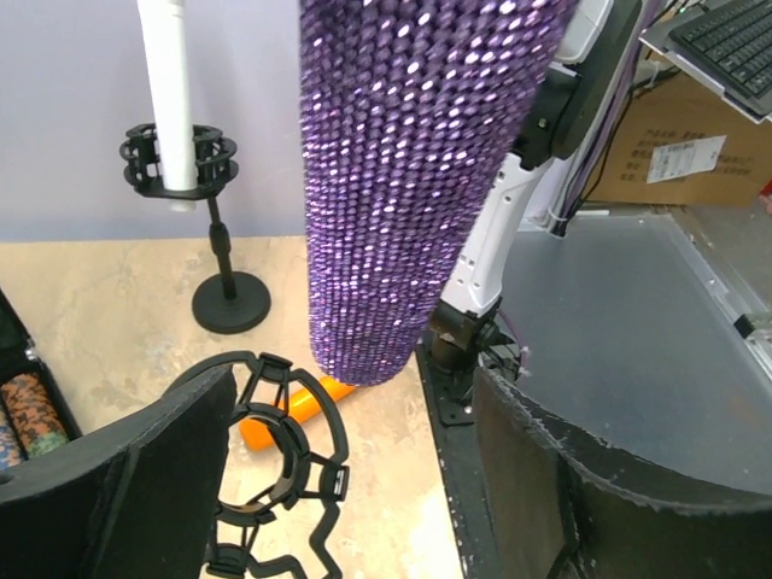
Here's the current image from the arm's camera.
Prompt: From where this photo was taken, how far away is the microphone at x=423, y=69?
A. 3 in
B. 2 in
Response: A

